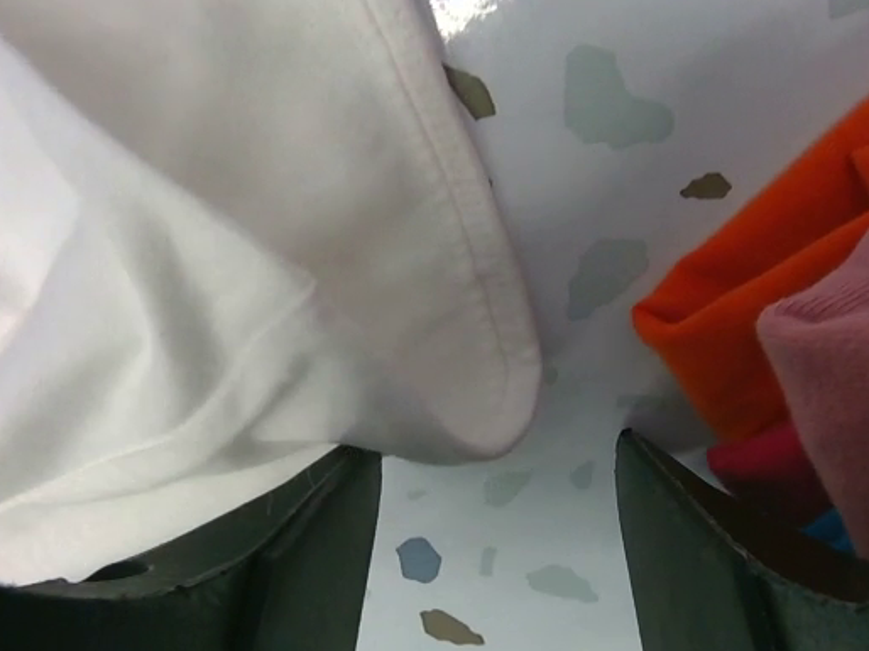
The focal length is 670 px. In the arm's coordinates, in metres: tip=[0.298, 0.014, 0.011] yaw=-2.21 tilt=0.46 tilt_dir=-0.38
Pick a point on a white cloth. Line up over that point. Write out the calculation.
White cloth: pixel (232, 262)
Spot straight below the gripper: (497, 450)
Error right in the image ≈ -0.047 m
Error up in the image ≈ 0.046 m
Image right, in the arm's axes = (cos(yaw), sin(yaw)) = (cos(-2.21), sin(-2.21)) = (-0.597, -0.803)
Image up, in the arm's axes = (-sin(yaw), cos(yaw)) = (0.803, -0.597)
Move = error right × image right + error up × image up = -0.047 × (-0.597, -0.803) + 0.046 × (0.803, -0.597) = (0.065, 0.010) m
Goal = tip + move = (0.298, 0.014) + (0.065, 0.010) = (0.363, 0.024) m
Length of the move = √(0.065² + 0.010²) = 0.066 m
Already lined up (within 0.02 m)? 0.066 ≥ 0.02, so no
